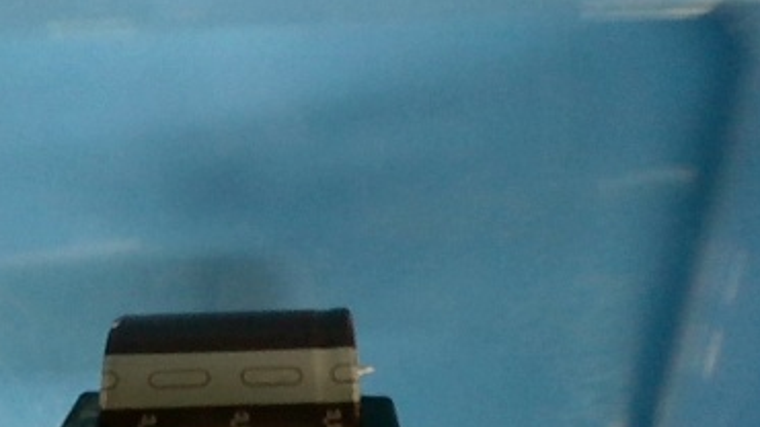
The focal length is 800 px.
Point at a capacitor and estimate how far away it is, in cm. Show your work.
Location: (210, 393)
Edge pixels: (101, 396), (357, 389)
Apparent size = sqrt((357 - 101)^2 + (396 - 389)^2) = 256 px
Physical size: about 4.6 cm
Depth = focal length * physical size / apparent size = 800 * 4.6 / 256 = 14.4 cm
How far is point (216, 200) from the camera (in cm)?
17.6
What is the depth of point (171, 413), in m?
0.141
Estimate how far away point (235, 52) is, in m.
0.160
